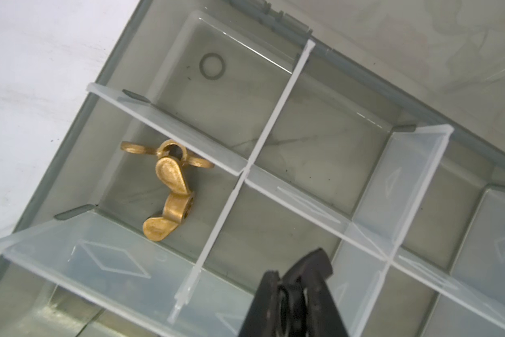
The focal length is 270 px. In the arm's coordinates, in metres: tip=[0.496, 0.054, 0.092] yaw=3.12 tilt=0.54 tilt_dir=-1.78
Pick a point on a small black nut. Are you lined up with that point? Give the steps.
Small black nut: at (291, 315)
Spot straight below the gripper: (293, 290)
Gap right in the image ≈ -0.002 m
Gap up in the image ≈ 0.000 m
Image right, in the arm's axes = (cos(yaw), sin(yaw)) = (cos(3.12), sin(3.12)) = (-1.000, 0.022)
Image up, in the arm's axes = (-sin(yaw), cos(yaw)) = (-0.022, -1.000)
Move = gap right · image right + gap up · image up = -0.002 · (-1.000, 0.022) + 0.000 · (-0.022, -1.000) = (0.002, 0.000) m
New position = tip + move = (0.496, 0.054) + (0.002, 0.000) = (0.498, 0.054) m
Length of the move = √(0.002² + 0.000²) = 0.002 m
Lined up (within 0.02 m)? 0.002 < 0.02, so yes
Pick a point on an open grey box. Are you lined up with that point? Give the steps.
Open grey box: at (113, 68)
Spot straight below the gripper: (293, 290)
Gap right in the image ≈ -0.079 m
Gap up in the image ≈ 0.079 m
Image right, in the arm's axes = (cos(yaw), sin(yaw)) = (cos(3.12), sin(3.12)) = (-1.000, 0.022)
Image up, in the arm's axes = (-sin(yaw), cos(yaw)) = (-0.022, -1.000)
Move = gap right · image right + gap up · image up = -0.079 · (-1.000, 0.022) + 0.079 · (-0.022, -1.000) = (0.077, -0.081) m
New position = tip + move = (0.496, 0.054) + (0.077, -0.081) = (0.573, -0.027) m
Length of the move = √(0.077² + (-0.081)²) = 0.112 m
Lined up (within 0.02 m)? 0.112 ≥ 0.02, so no
